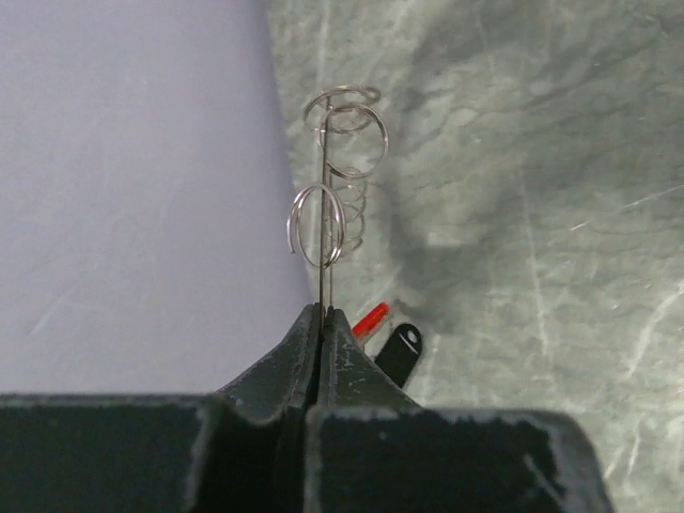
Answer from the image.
[request] So how far away from us is the spot at (406, 267) in this picture? [inches]
[reply] Roughly 10.4 inches.
[request] Which is farther from the spot the photo was taken from, the spot at (252, 197) or the spot at (107, 487)?
[reply] The spot at (252, 197).
[request] From this vantage point, how far off is the spot at (526, 93)? [inches]
[reply] Roughly 7.3 inches.
[request] Camera distance of the spot at (641, 367)? [inches]
[reply] Roughly 6.7 inches.
[request] I'd like the distance from the camera to the spot at (502, 39). [inches]
[reply] Roughly 7.4 inches.
